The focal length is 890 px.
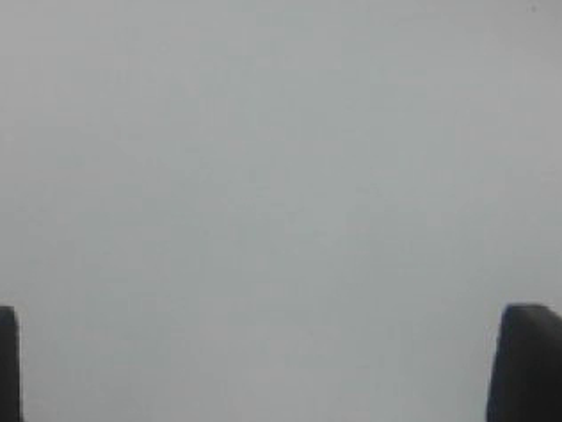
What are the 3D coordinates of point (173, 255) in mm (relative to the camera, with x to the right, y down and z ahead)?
(-44, 18, 361)

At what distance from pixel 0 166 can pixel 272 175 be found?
0.115m

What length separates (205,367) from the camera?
0.342 metres

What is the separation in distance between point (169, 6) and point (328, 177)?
0.118 meters

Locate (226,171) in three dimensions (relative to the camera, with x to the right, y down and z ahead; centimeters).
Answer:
(-2.3, -1.7, 38.2)

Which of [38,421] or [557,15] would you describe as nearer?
[38,421]

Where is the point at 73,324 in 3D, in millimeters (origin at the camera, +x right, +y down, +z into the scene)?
(-79, 43, 344)

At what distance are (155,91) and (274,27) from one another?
68 millimetres

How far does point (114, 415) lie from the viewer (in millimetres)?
330

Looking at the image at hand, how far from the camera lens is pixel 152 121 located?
39.0cm

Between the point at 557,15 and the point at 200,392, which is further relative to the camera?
the point at 557,15

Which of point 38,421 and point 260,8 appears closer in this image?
point 38,421

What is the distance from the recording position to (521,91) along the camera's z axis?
0.418 m

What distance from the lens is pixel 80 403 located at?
0.331 m

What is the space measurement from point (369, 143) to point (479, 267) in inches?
2.84

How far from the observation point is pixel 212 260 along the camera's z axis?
36.2 centimetres

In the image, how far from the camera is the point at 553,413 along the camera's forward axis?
10.4 cm

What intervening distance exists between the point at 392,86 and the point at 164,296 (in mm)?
146

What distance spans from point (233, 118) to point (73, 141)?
0.232 feet

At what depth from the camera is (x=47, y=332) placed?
1.120 feet

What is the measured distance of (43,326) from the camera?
1.124ft
